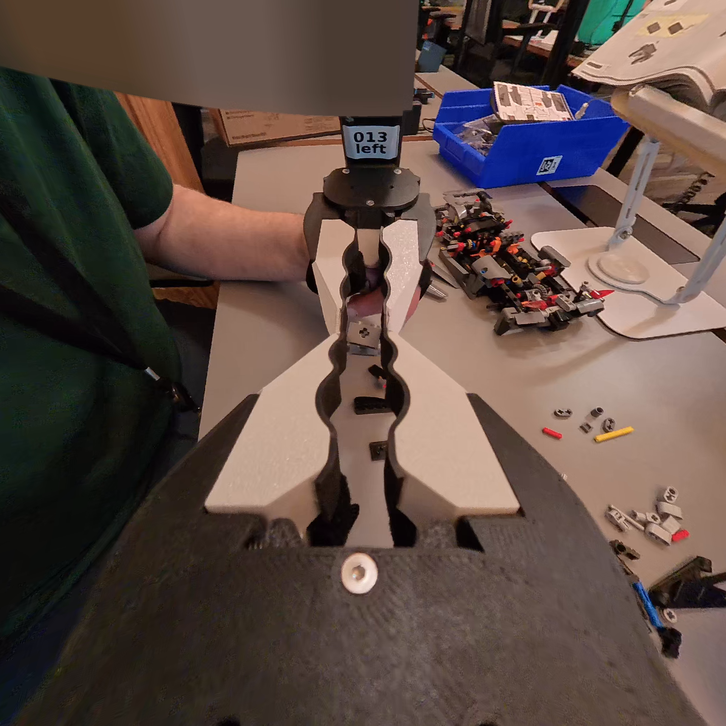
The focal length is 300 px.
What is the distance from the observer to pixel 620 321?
0.366 metres

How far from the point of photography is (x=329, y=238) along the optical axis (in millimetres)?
211

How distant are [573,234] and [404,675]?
0.603 m

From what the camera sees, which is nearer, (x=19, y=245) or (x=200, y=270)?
(x=19, y=245)

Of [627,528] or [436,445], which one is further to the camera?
[627,528]

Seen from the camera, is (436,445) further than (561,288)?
No

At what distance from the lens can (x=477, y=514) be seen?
0.063m

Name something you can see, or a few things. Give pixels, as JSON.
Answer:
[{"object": "part-built car model", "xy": [511, 267]}]

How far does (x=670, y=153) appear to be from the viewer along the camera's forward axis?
257.2 cm

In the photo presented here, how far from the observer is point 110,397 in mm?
249

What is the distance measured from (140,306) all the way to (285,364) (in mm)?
141

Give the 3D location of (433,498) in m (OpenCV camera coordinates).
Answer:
(0.015, 0.029, 0.066)

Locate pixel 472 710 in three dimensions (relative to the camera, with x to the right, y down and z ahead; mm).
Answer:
(13, 42, 37)

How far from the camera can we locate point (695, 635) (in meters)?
0.197

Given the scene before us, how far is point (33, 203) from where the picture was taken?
0.191m

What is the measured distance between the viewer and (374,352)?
154mm

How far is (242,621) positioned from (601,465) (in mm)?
318

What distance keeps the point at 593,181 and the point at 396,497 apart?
0.810m
